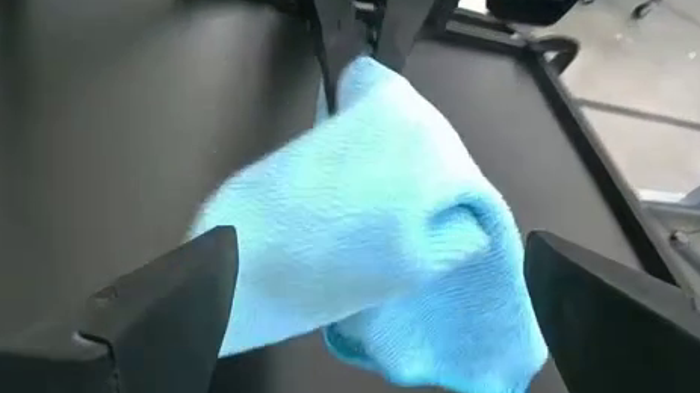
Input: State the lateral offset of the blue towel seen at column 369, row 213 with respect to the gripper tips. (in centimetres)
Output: left 0.3 cm
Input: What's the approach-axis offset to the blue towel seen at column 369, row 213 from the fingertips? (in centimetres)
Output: 2.1 cm
